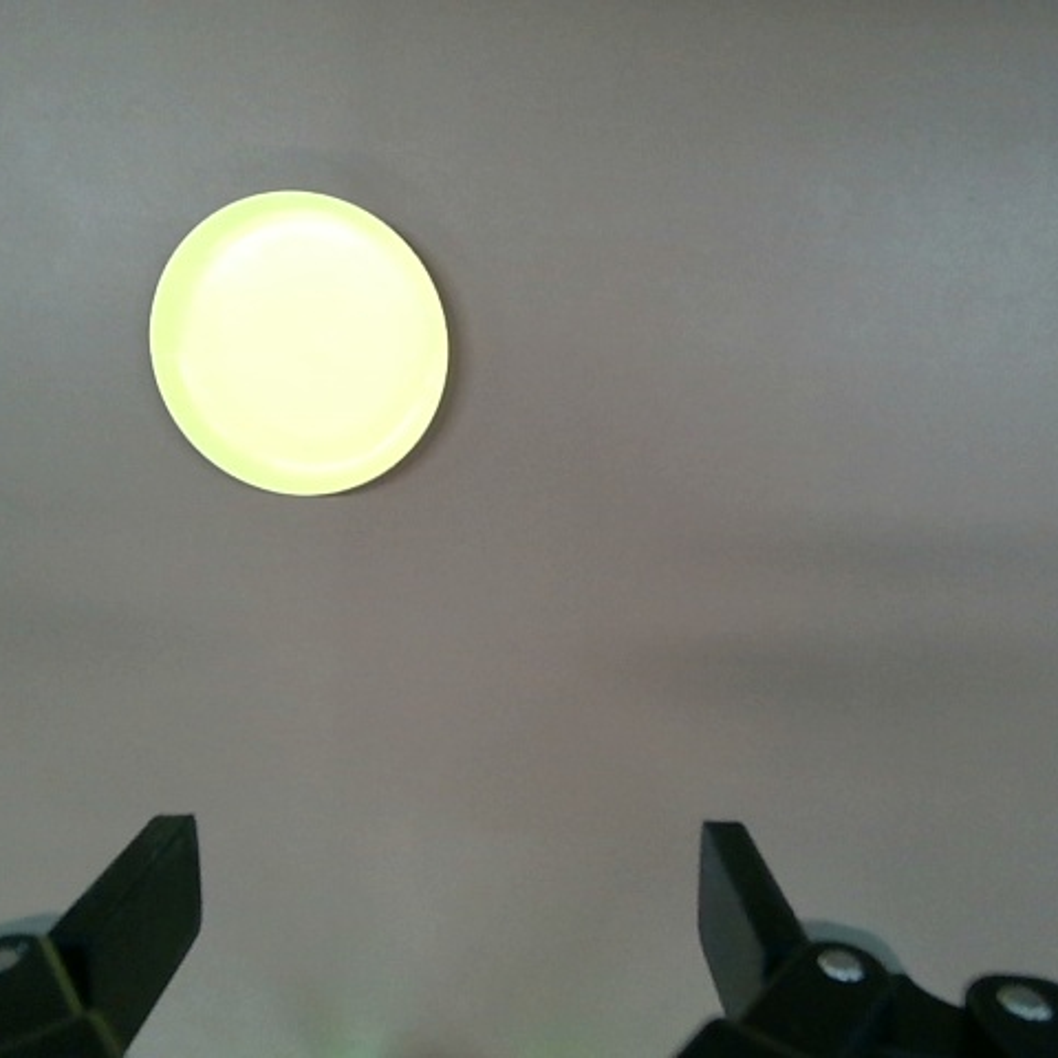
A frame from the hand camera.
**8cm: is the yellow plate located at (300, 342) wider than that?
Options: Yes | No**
Yes

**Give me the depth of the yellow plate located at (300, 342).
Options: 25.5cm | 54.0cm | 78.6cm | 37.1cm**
54.0cm

